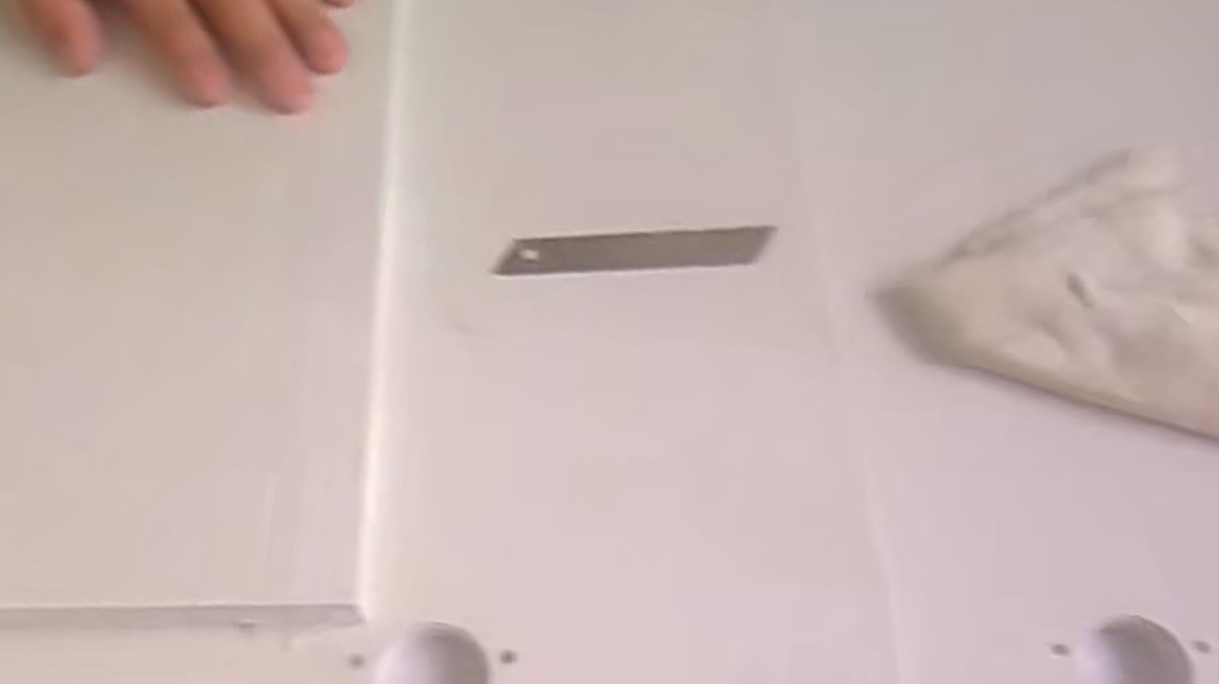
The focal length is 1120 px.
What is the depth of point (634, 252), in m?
0.427
